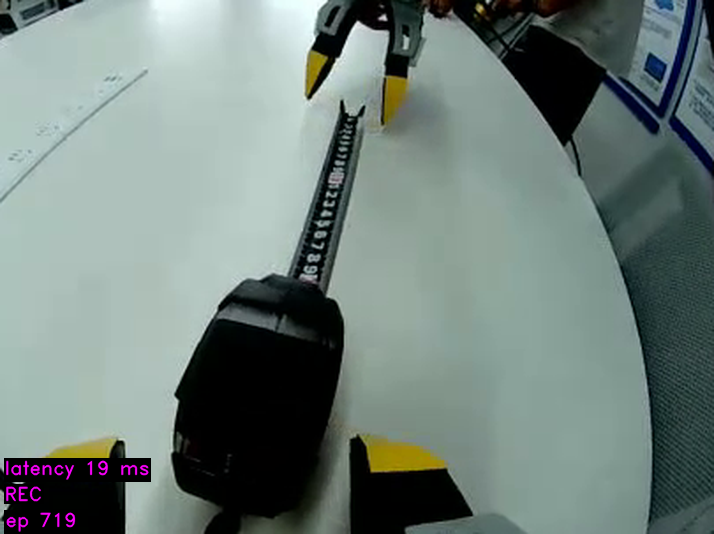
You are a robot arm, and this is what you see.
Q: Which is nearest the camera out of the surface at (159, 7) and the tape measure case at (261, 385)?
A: The tape measure case at (261, 385).
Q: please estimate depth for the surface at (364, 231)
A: 10.2 inches.
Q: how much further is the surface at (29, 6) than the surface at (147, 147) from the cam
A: 46.2 inches.
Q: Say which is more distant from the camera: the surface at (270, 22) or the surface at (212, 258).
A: The surface at (270, 22).
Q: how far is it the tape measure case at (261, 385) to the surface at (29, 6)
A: 131.1 inches.
